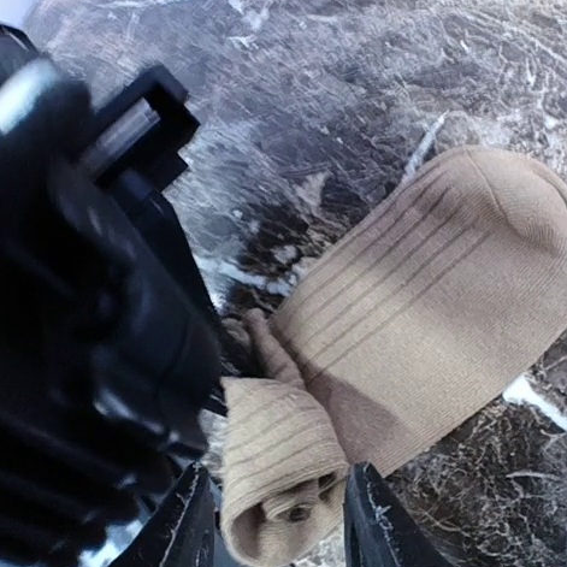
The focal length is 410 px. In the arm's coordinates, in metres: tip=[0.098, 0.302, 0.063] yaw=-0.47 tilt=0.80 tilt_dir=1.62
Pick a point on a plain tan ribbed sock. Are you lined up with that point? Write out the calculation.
Plain tan ribbed sock: at (446, 294)
Going straight down, the gripper lands at: (307, 479)
Error right in the image ≈ 0.038 m
Error up in the image ≈ 0.055 m
Image right, in the arm's axes = (cos(yaw), sin(yaw)) = (cos(-0.47), sin(-0.47)) = (0.892, -0.453)
Image up, in the arm's axes = (-sin(yaw), cos(yaw)) = (0.453, 0.892)
Move = error right × image right + error up × image up = 0.038 × (0.892, -0.453) + 0.055 × (0.453, 0.892) = (0.059, 0.032) m
Goal = tip + move = (0.098, 0.302) + (0.059, 0.032) = (0.157, 0.334) m
Distance to move = √(0.059² + 0.032²) = 0.067 m
Lined up (within 0.02 m)? 0.067 ≥ 0.02, so no
